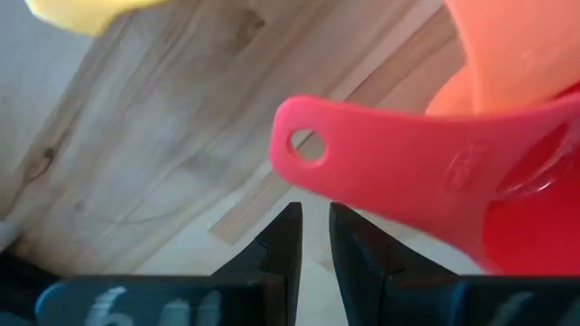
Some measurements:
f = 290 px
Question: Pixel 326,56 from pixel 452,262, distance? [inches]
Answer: About 6 inches.

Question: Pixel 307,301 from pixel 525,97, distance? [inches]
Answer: About 6 inches.

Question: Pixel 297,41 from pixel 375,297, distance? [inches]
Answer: About 4 inches.

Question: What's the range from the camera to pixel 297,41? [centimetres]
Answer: About 11 centimetres.

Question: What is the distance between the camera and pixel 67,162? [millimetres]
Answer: About 134 millimetres.

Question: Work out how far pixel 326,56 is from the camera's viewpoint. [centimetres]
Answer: About 12 centimetres.

